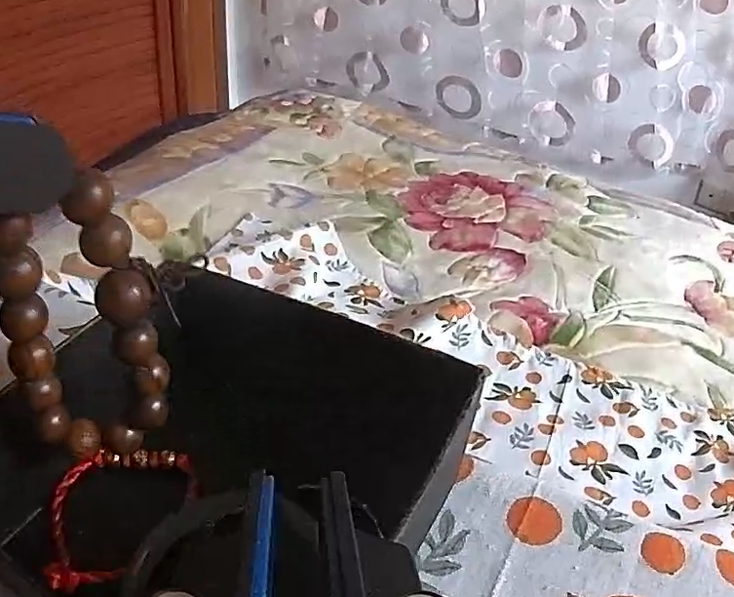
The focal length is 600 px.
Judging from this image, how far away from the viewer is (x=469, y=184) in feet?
3.611

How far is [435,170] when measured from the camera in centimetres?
114.2

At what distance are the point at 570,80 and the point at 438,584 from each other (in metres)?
1.864

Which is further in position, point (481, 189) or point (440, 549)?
point (481, 189)

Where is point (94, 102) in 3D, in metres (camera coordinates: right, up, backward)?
(-0.515, 0.388, -1.033)

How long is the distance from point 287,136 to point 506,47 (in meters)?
0.989

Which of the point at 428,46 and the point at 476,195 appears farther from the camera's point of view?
the point at 428,46

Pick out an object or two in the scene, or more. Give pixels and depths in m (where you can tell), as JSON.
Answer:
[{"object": "black tray", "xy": [298, 386], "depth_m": 0.214}, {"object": "wooden bead bracelet", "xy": [85, 319]}]

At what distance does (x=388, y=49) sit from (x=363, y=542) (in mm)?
2048

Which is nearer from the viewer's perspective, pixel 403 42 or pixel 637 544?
pixel 637 544

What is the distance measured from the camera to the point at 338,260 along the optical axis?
83.3 cm

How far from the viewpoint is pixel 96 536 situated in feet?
0.576

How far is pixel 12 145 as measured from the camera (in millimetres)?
100

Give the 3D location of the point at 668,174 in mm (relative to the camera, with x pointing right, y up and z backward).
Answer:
(985, 413, -1754)

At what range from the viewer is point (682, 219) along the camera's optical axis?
105.1 cm

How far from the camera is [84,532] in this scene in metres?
0.176

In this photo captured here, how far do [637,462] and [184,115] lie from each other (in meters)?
1.156

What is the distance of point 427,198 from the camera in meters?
1.044
